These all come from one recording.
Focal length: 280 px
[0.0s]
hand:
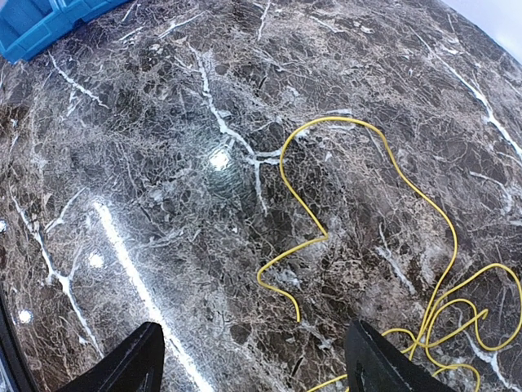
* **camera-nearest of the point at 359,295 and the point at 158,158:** the point at 359,295
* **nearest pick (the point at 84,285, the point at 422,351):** the point at 422,351
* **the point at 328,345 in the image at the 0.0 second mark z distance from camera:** 178 millimeters
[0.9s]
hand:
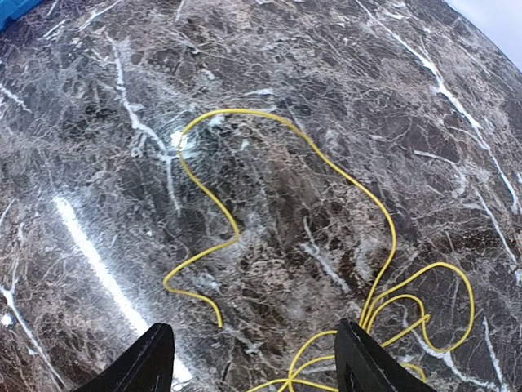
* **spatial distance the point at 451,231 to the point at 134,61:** 316 millimeters
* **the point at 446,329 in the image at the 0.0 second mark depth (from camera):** 164 millimeters
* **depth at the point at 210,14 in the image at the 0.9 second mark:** 238 millimeters
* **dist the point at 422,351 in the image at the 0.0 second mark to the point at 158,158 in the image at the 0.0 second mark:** 279 millimeters
